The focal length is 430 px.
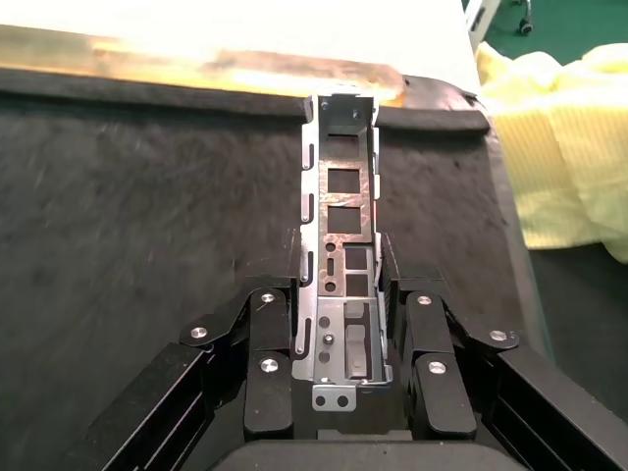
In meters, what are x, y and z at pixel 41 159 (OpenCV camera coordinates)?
(-0.167, -0.047, 0.263)

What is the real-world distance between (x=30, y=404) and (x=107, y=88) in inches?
7.89

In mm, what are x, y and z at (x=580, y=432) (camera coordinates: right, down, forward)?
(49, 36, 77)

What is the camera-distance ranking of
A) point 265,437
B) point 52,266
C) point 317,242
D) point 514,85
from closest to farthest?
point 265,437 < point 317,242 < point 52,266 < point 514,85

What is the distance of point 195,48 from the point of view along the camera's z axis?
329mm

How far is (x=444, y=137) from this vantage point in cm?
31.4

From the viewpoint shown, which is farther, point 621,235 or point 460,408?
point 621,235

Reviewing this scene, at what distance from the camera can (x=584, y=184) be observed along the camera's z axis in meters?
0.363

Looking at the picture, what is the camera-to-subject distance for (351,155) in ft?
0.569

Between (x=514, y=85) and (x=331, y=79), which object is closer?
(x=331, y=79)

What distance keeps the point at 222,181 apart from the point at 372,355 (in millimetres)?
170

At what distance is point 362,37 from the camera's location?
1.249ft

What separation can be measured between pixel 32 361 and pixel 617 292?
437mm

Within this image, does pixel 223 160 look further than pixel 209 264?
Yes

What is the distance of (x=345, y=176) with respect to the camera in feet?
0.556

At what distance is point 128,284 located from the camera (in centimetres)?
23.2

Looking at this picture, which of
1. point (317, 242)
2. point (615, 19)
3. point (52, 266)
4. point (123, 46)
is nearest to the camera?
point (317, 242)

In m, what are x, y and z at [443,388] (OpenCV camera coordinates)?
(0.026, 0.031, 0.087)

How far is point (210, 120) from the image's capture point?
0.964 ft

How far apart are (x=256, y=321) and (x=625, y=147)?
14.75 inches

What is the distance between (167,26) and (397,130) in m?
0.208

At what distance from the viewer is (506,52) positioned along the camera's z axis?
181.8 cm

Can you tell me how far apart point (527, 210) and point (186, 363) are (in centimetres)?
37.6
